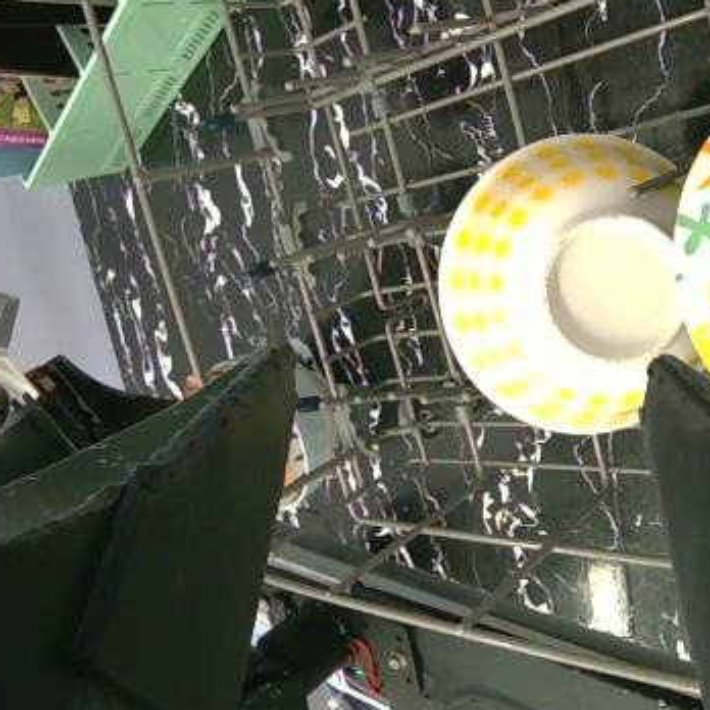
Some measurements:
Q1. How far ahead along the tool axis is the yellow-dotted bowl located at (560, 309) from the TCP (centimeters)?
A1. Something like 9 centimeters.

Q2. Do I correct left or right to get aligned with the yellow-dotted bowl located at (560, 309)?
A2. Going by the photo, right.

